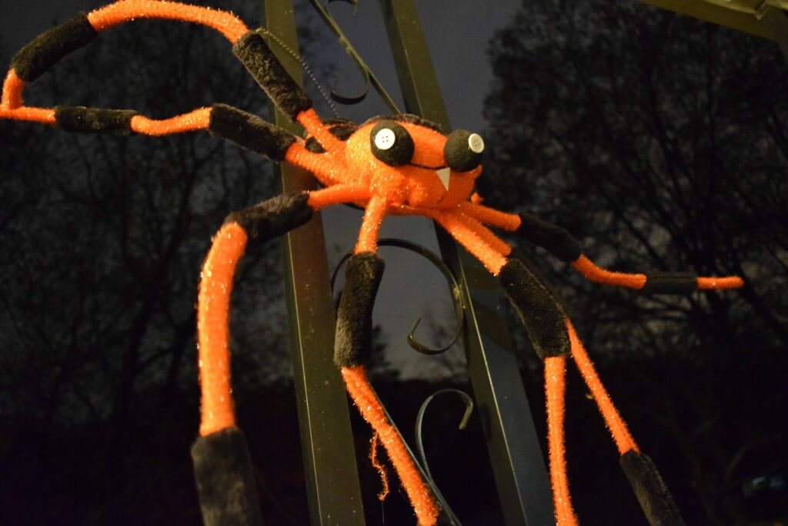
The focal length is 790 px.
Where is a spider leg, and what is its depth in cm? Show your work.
Location: (584, 264)
Opposite edges: (461, 209), (735, 288)
Span in the image = √((735 - 461)² + (288 - 209)²) = 285 px
Actual span ≈ 33.2 cm
Distance = focal length × actual span / span in the image = 790 × 33.2 / 285 = 92.0 cm
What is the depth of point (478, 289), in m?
0.874
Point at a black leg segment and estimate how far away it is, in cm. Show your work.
Location: (357, 309)
Opposite edges: (348, 366), (366, 252)
Span in the image = √((366 - 348)² + (366 - 252)²) = 115 px
Actual span ≈ 10.0 cm
Distance = focal length × actual span / span in the image = 790 × 10.0 / 115 = 68.7 cm
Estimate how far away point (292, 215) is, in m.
0.695
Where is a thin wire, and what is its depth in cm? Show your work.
Location: (302, 67)
Opposite edges: (264, 28), (339, 116)
Span in the image = √((339 - 264)² + (116 - 28)²) = 116 px
Actual span ≈ 12.8 cm
Distance = focal length × actual span / span in the image = 790 × 12.8 / 116 = 87.2 cm
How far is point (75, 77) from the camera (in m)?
1.259
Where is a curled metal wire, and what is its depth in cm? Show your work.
Location: (451, 286)
Opposite edges: (378, 240), (459, 336)
Span in the image = √((459 - 378)² + (336 - 240)²) = 126 px
Actual span ≈ 13.8 cm
Distance = focal length × actual span / span in the image = 790 × 13.8 / 126 = 86.5 cm
